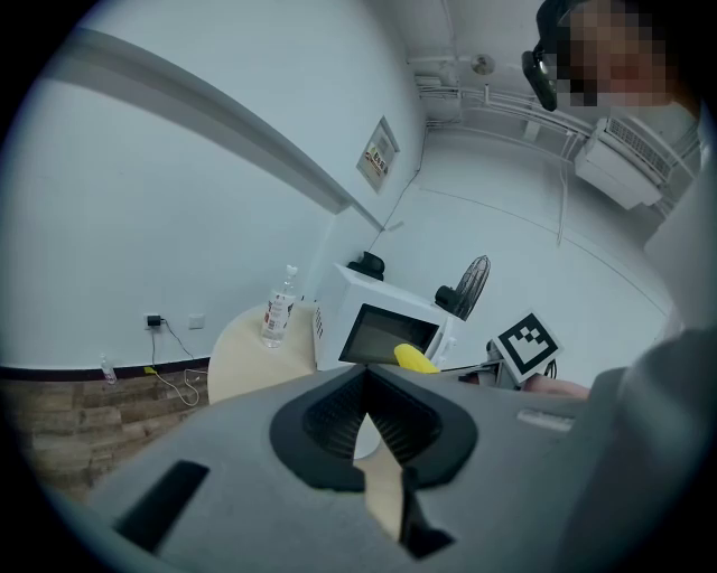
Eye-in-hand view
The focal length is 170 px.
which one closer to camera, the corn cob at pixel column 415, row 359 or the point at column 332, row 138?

The corn cob at pixel column 415, row 359.

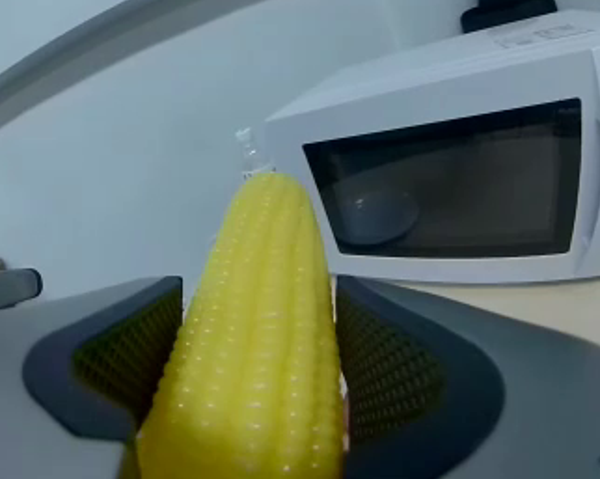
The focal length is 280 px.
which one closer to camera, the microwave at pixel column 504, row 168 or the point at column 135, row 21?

The microwave at pixel column 504, row 168.

